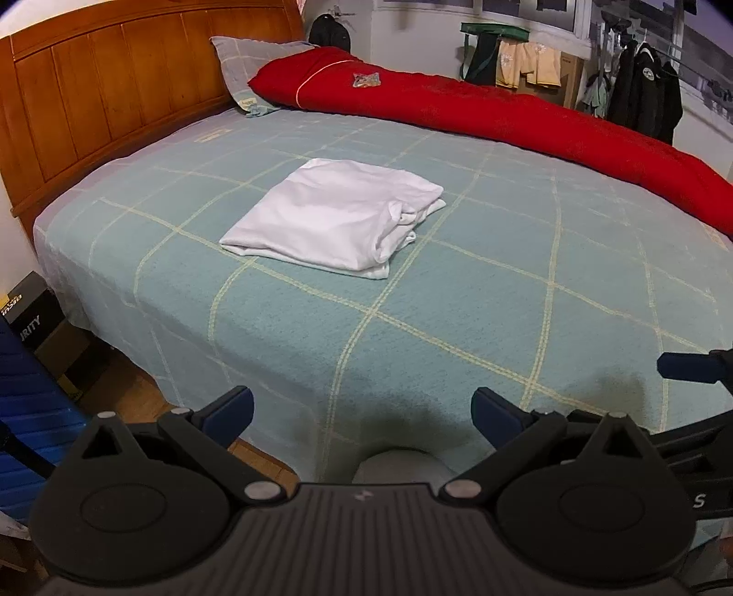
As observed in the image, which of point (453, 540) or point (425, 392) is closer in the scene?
point (453, 540)

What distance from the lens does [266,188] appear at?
1.351 feet

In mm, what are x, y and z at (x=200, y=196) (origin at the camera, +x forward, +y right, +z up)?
(399, -217, 150)

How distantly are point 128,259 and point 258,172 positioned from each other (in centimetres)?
23.3

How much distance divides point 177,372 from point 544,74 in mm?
1950

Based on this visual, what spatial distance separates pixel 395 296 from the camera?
0.860 ft

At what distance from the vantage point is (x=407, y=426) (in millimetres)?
231

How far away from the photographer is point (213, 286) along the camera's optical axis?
283 mm

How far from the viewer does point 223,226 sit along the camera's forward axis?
33.7cm

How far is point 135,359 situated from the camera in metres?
0.44

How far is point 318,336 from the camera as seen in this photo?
24.6 cm

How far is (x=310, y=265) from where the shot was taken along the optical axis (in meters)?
0.29

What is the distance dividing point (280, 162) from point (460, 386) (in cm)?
44.9

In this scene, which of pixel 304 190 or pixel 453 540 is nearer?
pixel 453 540

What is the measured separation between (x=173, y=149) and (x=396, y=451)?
727 millimetres

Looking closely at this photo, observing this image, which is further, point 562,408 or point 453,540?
point 562,408

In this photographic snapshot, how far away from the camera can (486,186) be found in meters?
0.46

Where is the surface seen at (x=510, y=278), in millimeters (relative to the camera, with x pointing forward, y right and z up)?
(284, 132, 27)

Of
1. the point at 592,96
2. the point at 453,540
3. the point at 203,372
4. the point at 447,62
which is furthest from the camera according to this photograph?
the point at 447,62

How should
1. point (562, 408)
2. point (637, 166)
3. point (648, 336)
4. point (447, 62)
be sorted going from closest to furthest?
point (562, 408) → point (648, 336) → point (637, 166) → point (447, 62)

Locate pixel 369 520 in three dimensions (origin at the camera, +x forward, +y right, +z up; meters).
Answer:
(0.051, 0.001, -0.037)

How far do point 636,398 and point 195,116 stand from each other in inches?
44.20

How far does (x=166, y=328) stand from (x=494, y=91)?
979 mm
